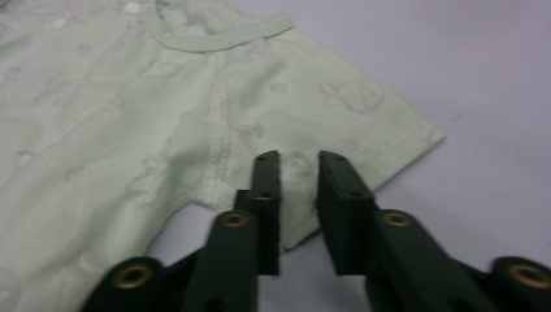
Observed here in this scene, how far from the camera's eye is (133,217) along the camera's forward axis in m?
0.09

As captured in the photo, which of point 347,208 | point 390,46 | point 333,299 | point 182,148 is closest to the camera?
point 347,208

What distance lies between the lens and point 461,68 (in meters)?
0.14

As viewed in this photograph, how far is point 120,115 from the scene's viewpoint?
13.1cm

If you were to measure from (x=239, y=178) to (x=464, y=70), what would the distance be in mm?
127

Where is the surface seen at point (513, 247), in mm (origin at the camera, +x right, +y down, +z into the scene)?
(84, 32, 98)

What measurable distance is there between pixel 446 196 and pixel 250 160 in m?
0.08

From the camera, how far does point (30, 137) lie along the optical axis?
0.426 feet

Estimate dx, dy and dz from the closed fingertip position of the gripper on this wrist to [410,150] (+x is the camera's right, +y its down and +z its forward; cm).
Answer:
(4.9, -0.9, 0.8)

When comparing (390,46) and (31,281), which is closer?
(31,281)

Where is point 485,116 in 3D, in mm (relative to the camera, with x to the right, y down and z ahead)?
(95, -18, 127)

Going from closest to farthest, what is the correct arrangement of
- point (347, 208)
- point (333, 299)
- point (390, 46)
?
point (347, 208) → point (333, 299) → point (390, 46)

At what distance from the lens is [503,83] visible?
0.14m

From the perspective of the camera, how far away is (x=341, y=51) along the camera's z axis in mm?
154

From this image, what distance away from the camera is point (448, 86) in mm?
137

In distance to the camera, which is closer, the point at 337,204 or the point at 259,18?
the point at 337,204

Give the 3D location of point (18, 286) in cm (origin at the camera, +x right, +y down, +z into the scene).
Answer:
(-7.2, 3.7, 7.9)

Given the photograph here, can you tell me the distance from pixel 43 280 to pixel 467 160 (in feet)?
0.50

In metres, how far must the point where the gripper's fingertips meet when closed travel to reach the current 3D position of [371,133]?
0.04

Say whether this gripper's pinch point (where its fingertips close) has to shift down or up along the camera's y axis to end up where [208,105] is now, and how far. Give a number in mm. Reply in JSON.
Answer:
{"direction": "up", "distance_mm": 30}

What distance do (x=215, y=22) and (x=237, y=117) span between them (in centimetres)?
7.8

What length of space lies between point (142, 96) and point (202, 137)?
42mm

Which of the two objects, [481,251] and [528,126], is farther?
[528,126]

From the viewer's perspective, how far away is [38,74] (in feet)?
0.50

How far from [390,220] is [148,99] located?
0.12 m

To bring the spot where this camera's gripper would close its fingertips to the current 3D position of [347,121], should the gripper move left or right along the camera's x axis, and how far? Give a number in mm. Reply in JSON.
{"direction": "right", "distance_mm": 24}

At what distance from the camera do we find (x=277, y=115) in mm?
133
